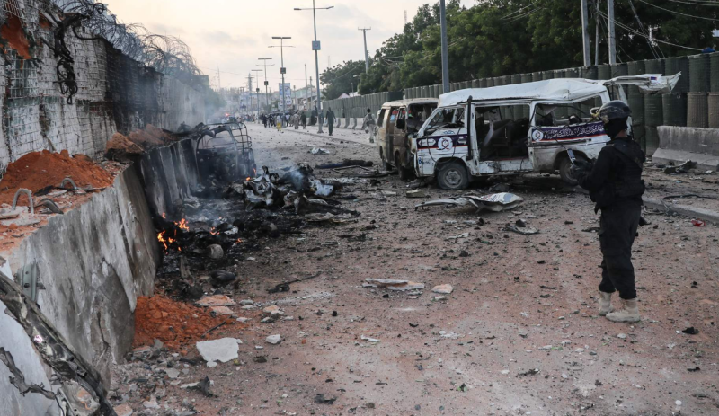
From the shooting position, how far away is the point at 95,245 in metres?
4.64

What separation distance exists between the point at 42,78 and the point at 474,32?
32037mm

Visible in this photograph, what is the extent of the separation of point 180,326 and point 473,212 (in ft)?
20.2

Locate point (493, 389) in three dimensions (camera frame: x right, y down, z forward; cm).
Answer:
(88, 120, 413)

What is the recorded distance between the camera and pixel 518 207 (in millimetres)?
10742

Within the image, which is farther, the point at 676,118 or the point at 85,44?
the point at 676,118

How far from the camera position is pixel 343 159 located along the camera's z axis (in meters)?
21.6

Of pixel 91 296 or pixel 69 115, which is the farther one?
pixel 69 115

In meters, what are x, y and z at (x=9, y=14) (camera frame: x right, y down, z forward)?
(-2.94, -1.62, 5.27)

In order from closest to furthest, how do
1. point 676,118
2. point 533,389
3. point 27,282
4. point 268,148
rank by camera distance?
point 27,282
point 533,389
point 676,118
point 268,148

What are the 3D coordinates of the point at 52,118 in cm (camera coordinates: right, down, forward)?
(-318, -93, 650)

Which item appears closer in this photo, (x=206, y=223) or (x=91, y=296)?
(x=91, y=296)

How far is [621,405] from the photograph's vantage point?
3838mm

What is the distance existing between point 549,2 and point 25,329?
95.0ft

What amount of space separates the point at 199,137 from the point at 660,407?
13.5 m

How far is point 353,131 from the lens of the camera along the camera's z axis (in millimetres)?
42469

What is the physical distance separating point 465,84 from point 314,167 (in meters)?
13.8

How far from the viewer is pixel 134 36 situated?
12.3 m

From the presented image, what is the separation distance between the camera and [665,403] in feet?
12.5

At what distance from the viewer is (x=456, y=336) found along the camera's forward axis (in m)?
5.13

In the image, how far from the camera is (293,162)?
2169 cm

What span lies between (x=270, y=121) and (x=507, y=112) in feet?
149

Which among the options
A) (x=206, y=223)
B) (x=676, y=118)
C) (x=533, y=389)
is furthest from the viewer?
(x=676, y=118)
